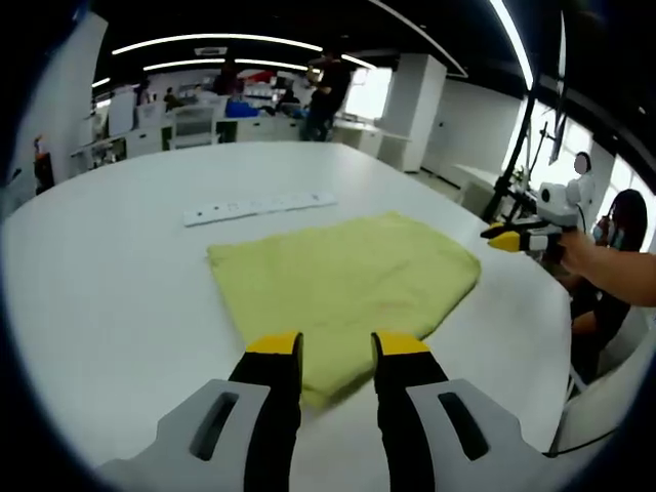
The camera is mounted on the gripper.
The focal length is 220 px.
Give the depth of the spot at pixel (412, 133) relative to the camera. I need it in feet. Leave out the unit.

11.4

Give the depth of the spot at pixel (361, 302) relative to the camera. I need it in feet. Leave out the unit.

0.8

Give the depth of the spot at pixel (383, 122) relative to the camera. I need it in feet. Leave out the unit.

12.4

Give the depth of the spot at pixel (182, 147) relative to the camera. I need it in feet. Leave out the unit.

5.0

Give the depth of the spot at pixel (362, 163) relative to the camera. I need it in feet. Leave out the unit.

2.5

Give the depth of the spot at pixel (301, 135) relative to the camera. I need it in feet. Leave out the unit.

7.0

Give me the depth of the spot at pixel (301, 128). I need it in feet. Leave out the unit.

6.9

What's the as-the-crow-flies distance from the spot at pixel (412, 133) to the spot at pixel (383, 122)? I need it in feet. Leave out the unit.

2.2

